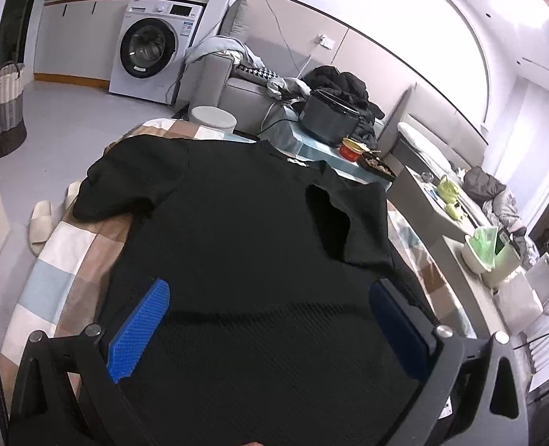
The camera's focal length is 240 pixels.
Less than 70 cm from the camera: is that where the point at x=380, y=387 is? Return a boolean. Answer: True
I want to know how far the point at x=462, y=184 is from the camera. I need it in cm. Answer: 214.7 cm.
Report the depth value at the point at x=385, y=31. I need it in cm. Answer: 183.8 cm.
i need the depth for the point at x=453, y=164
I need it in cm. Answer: 251.8 cm.
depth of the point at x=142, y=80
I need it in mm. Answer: 1631 mm.
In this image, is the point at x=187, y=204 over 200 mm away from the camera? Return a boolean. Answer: True
